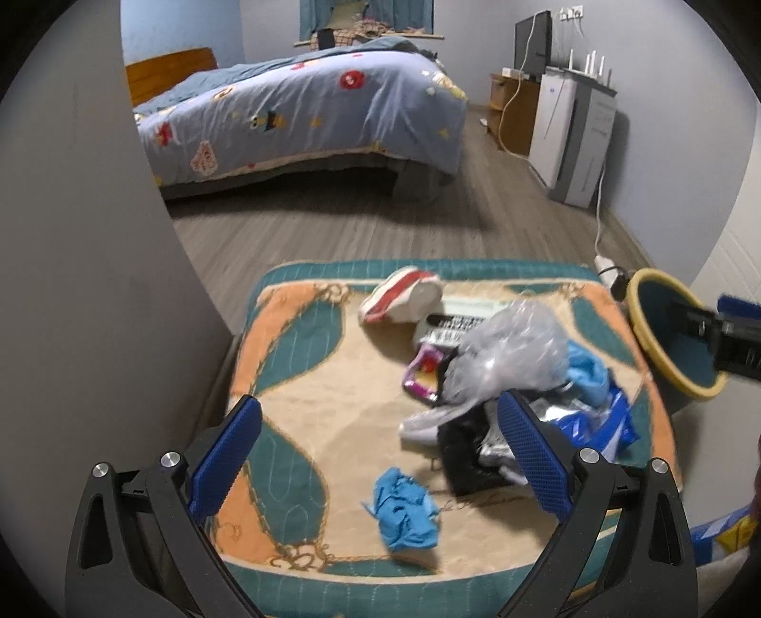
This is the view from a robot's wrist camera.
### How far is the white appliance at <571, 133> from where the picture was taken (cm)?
Its depth is about 82.2 cm.

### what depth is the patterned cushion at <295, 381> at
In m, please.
I'd estimate 0.289 m.

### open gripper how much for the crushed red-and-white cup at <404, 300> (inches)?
My estimate is 3.4 in.

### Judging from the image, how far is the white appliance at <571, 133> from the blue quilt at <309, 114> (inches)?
That's roughly 39.3 in.

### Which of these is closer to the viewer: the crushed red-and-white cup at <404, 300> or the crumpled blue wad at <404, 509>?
Closer: the crumpled blue wad

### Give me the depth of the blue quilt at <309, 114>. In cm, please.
About 76.5 cm.

